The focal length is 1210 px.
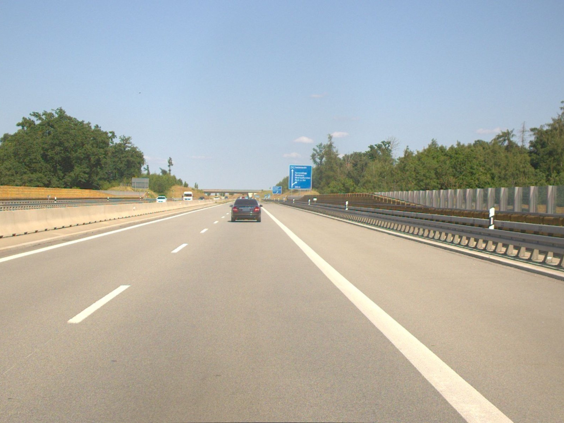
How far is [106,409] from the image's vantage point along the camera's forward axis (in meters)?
8.52

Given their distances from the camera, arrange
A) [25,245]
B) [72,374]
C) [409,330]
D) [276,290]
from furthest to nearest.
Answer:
[25,245] → [276,290] → [409,330] → [72,374]

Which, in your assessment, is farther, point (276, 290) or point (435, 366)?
point (276, 290)

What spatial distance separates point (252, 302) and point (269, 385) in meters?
7.42

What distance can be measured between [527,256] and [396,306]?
42.2 ft

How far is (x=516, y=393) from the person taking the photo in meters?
9.34

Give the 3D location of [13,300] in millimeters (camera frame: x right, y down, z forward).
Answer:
(-3838, 1255, 17195)

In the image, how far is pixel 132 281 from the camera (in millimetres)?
20794

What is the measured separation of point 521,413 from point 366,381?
180 centimetres

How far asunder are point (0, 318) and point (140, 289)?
15.4 ft

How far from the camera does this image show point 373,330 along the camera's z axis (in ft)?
44.7

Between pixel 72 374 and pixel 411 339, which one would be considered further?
pixel 411 339

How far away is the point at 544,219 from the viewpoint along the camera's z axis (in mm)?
32478

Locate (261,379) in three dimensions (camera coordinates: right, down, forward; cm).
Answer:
(-17, 139, 1002)

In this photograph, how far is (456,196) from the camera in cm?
4943

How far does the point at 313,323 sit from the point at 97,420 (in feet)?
21.0

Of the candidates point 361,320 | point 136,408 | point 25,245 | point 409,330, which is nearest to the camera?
point 136,408

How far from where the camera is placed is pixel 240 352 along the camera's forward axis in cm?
1168

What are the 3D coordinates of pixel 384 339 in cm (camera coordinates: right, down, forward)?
(108, 134, 1270)

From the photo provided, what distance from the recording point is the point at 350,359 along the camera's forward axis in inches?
442

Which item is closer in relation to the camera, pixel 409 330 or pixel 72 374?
pixel 72 374

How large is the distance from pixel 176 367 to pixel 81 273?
12.8 meters

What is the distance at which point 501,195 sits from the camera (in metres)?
39.3
